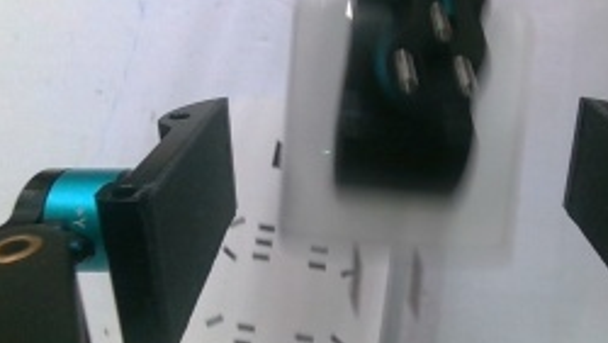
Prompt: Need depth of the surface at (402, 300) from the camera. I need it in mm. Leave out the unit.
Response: 244

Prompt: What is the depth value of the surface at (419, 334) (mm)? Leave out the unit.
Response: 238

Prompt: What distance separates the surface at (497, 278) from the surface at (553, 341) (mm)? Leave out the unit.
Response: 34

